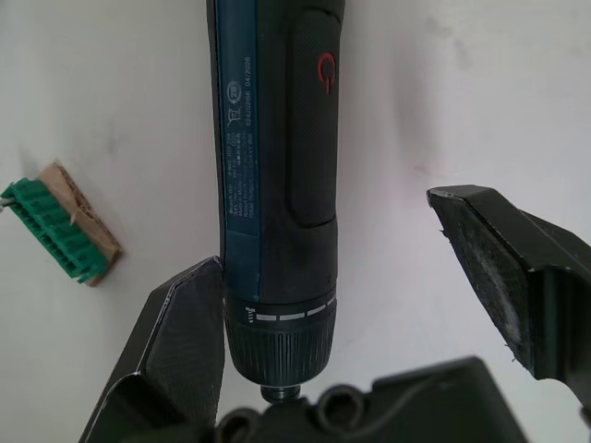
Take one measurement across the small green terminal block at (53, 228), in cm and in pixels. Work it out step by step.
Actual size ≈ 4.3 cm
Edge pixels: (16, 183), (94, 276)
Apparent size = sqrt((94 - 16)^2 + (276 - 183)^2) = 121 px
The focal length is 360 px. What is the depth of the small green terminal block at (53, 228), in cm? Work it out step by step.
Depth = focal length * actual size / apparent size = 360 * 4.3 / 121 = 12.8 cm
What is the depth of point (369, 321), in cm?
12.9
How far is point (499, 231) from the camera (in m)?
0.07
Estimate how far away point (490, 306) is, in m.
0.08
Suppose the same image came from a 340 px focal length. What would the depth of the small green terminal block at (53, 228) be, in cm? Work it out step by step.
Depth = focal length * actual size / apparent size = 340 * 4.3 / 121 = 12.1 cm
